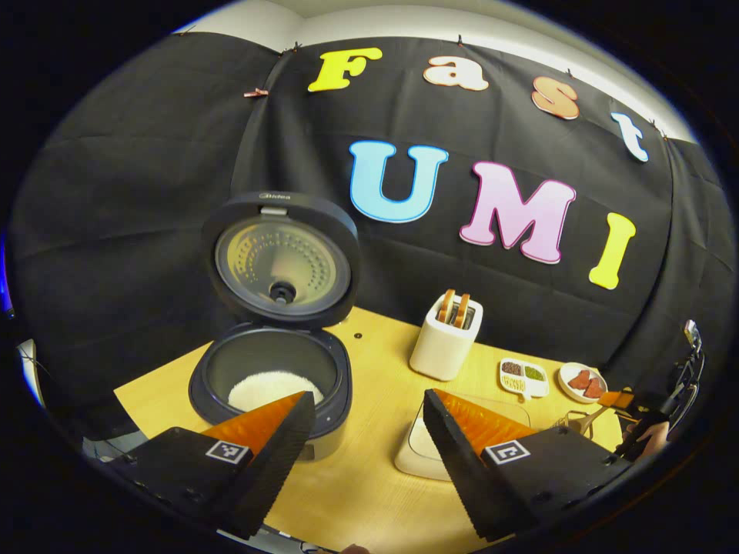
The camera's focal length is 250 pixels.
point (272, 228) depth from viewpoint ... 28.6 cm.
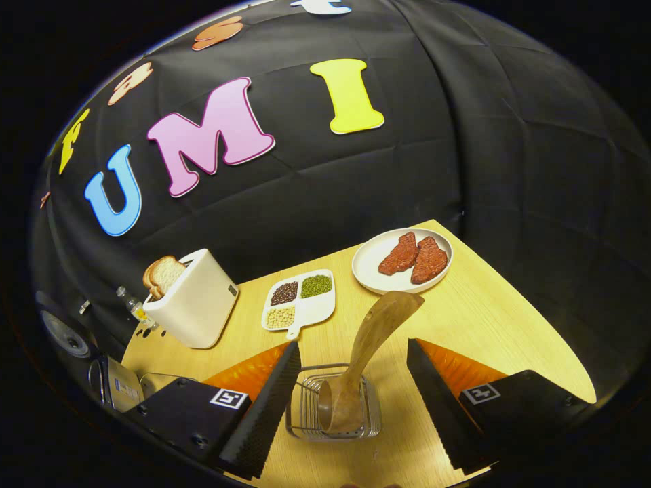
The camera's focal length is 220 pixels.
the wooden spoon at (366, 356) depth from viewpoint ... 13.8 cm.
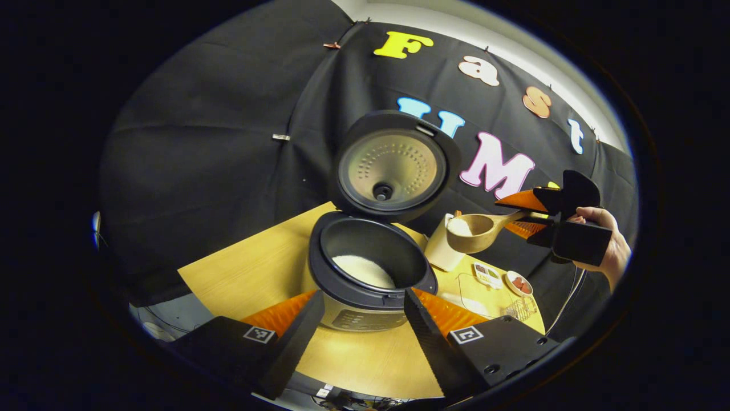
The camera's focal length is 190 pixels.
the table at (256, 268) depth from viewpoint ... 32.5 cm.
